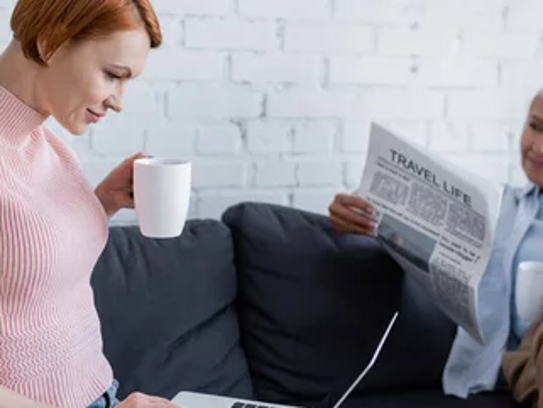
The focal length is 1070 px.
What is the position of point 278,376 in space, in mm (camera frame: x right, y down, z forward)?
(12, 330, 2056)

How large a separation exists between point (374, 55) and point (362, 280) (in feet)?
1.93

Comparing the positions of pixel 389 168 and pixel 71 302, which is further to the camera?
pixel 389 168

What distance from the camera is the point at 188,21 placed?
2226mm

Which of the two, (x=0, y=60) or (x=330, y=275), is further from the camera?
(x=330, y=275)

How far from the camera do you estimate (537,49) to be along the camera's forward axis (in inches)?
104

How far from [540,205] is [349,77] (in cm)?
50

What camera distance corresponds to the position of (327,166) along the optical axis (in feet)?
8.05

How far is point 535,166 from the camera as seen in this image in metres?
2.26

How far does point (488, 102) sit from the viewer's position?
2.60 m

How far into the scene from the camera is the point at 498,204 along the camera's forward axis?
191 cm

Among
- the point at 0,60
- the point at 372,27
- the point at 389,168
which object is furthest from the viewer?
the point at 372,27

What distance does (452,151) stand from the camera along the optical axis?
2.59 metres

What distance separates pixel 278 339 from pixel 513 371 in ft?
1.50

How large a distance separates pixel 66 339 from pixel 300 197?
108 centimetres

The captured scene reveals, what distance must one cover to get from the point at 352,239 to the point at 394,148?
23 cm

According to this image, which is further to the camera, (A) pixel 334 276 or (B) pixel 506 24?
(B) pixel 506 24

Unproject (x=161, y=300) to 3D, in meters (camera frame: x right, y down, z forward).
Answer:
(-0.20, 0.18, 1.95)

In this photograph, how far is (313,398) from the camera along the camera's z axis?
2058 millimetres

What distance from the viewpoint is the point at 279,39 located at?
233cm

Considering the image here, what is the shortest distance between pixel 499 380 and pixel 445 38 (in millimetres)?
809

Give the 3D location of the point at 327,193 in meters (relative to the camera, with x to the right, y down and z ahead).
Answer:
(0.13, -0.02, 2.46)

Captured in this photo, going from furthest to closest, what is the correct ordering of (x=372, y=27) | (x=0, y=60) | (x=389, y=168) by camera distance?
(x=372, y=27)
(x=389, y=168)
(x=0, y=60)
